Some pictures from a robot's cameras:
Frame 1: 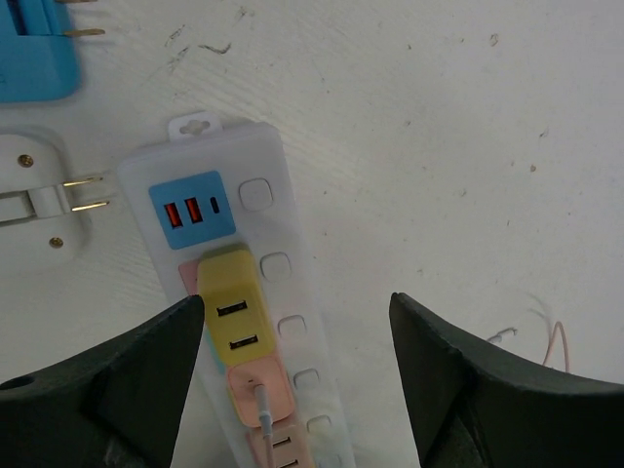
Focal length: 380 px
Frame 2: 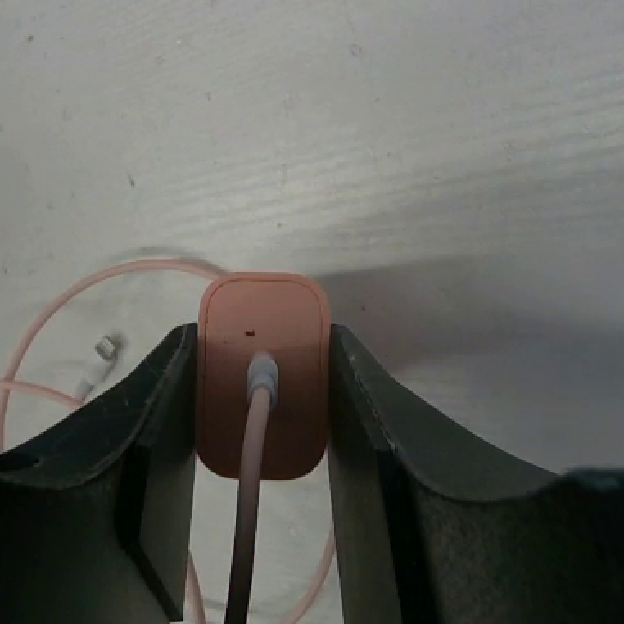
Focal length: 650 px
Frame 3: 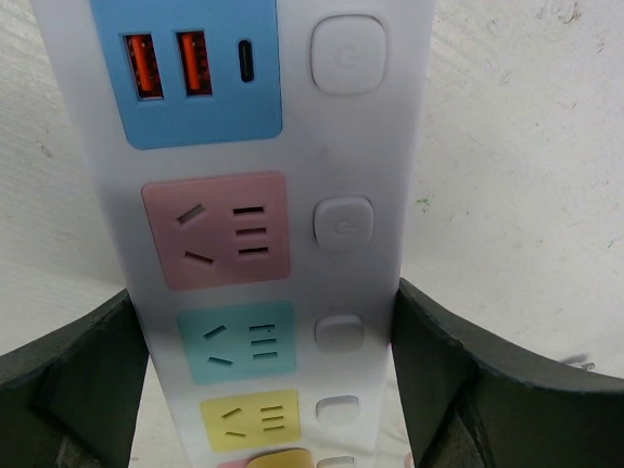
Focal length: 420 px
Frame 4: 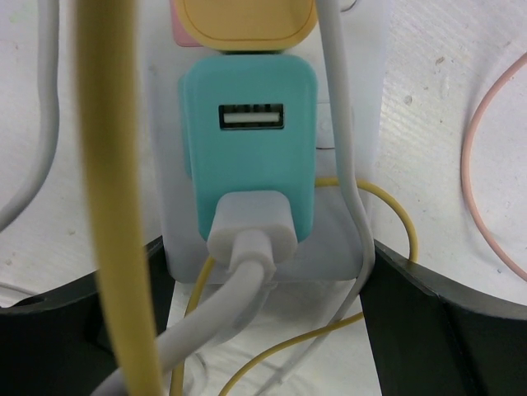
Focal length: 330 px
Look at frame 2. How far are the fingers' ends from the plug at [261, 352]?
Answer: 0.012 m
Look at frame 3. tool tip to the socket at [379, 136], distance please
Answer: 0.072 m
